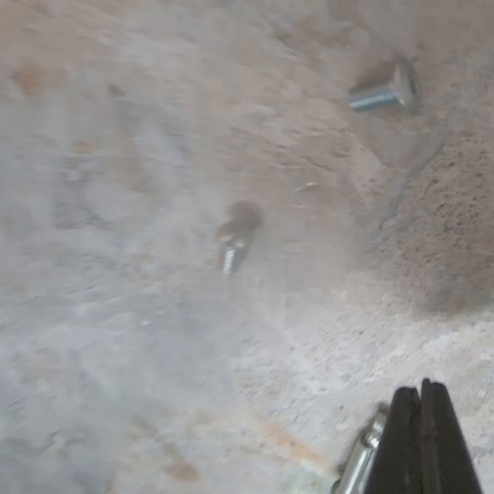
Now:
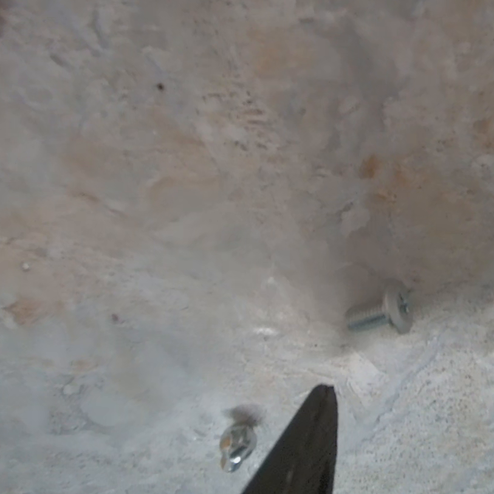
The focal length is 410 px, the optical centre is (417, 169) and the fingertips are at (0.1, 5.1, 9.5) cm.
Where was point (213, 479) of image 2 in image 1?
[213, 292]
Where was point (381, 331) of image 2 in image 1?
[383, 112]
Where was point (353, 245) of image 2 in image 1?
out of view
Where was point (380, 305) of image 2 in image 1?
[388, 81]
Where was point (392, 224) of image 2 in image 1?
out of view
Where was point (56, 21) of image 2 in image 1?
out of view
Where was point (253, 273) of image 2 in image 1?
[249, 36]
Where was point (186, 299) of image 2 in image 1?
[182, 67]
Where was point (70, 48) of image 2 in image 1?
out of view
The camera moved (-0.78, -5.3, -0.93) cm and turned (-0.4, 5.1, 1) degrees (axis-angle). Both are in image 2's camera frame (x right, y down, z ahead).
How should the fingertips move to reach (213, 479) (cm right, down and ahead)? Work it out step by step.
Same point in image 1: (213, 292)
Lens distortion: small
Without the rotation = (213, 292) rotated by (0.4, -5.1, -1) degrees = (168, 299)
Shift in y = 299 - 479 = -180 px
Pixels from centre = 299 - 169 = 130 px
Depth = (focal length * move down - pixels from centre * move ahead) / shift = (410 * (-5.3) - 130 * (-0.93)) / (-180) = (-2173 - (-120.9)) / (-180) = -2052.1 / (-180) = 11.4 cm
Right of the camera ≈ -5.7 cm
Down from the camera ≈ 8.0 cm
Offset = (right, down, depth) - fingertips = (-5.7, 8.0, 11.4) - (0.1, 5.1, 9.5) = (-5.8, 2.9, 1.9) cm
Would closing now pinch that exact spot? no
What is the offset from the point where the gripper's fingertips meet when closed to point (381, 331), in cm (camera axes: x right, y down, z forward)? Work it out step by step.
Same point in image 1: (383, 112)
Lens distortion: small
Without the rotation = (383, 112) rotated by (0.4, -5.1, -1) degrees = (345, 109)
Shift in y = 109 - 331 = -222 px
Pixels from centre = 109 - 169 = -60 px
Depth = (focal length * move down - pixels from centre * move ahead) / shift = (410 * (-5.3) - (-60) * (-0.93)) / (-222) = (-2173 - 55.8) / (-222) = -2228.8 / (-222) = 10.0 cm
Right of the camera ≈ -0.9 cm
Down from the camera ≈ 3.7 cm
Offset = (right, down, depth) - fingertips = (-0.9, 3.7, 10.0) - (0.1, 5.1, 9.5) = (-1.0, -1.4, 0.5) cm
Would closing now pinch that exact spot? maybe
